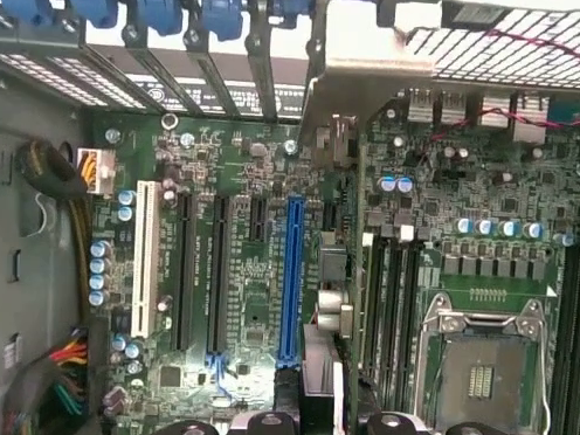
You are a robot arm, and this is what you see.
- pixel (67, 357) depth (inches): 9.0
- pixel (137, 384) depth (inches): 10.4
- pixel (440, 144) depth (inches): 10.4
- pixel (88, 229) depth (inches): 10.3
